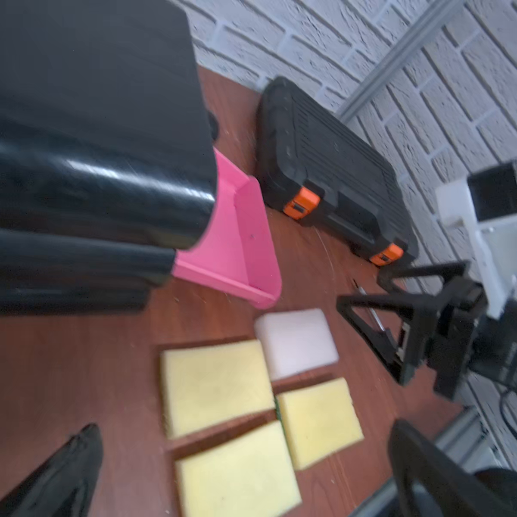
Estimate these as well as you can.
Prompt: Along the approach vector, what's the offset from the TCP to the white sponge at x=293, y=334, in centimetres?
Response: About 22.6 cm, forward only.

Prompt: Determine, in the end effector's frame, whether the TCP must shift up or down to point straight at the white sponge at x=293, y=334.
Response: Move the gripper down.

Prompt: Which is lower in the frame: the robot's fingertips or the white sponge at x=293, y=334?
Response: The robot's fingertips are lower in the frame.

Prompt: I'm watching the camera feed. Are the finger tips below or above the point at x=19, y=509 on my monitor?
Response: The finger tips appear above the point at x=19, y=509 in the image.

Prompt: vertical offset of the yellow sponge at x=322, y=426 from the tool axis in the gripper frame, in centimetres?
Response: You'd move 21.7 cm down.

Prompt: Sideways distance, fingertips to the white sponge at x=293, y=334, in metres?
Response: From here, 0.057 m right.

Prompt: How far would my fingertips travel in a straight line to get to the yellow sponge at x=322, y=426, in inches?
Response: Approximately 11.1 in.

